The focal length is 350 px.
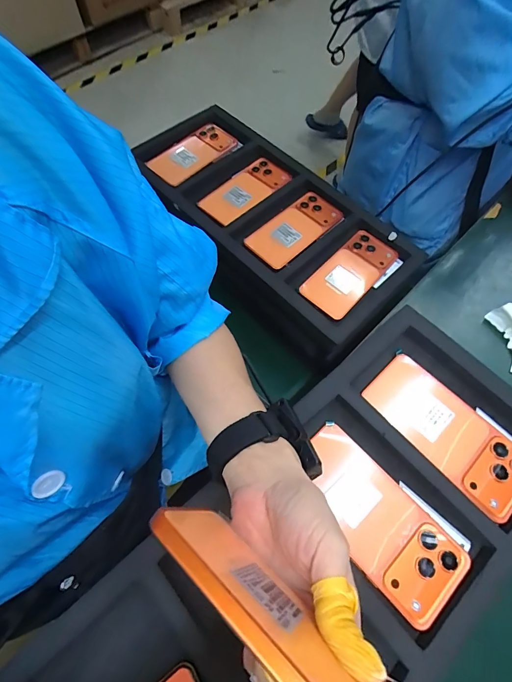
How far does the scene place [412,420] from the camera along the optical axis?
1.150ft

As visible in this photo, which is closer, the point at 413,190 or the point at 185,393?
the point at 185,393

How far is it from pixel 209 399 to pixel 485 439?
0.273 metres

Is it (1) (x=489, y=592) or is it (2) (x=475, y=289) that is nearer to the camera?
(1) (x=489, y=592)

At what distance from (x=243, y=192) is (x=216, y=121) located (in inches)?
6.49

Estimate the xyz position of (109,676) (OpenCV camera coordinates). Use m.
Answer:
(-0.110, 0.252, 0.265)

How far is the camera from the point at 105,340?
231 millimetres

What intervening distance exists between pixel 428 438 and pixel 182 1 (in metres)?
2.080

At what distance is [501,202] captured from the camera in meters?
0.516

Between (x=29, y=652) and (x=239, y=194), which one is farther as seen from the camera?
(x=239, y=194)

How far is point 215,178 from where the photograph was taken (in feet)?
1.982

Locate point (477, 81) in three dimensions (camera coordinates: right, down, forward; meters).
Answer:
(0.284, -0.333, 0.453)

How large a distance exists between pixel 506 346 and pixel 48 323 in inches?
18.23

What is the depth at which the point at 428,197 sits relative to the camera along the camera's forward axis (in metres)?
0.680

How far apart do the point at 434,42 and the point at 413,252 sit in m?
0.283

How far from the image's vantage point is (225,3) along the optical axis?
1.634 meters

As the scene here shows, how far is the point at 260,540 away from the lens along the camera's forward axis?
8.72 inches

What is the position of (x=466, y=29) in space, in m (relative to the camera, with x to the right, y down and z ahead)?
(0.258, -0.384, 0.435)

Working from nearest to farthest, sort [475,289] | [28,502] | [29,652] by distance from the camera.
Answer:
[28,502] → [29,652] → [475,289]

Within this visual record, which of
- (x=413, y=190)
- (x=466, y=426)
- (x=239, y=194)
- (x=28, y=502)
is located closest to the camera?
(x=28, y=502)

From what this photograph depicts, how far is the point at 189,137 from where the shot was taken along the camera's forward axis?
2.037 ft

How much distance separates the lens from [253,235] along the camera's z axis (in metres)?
0.543
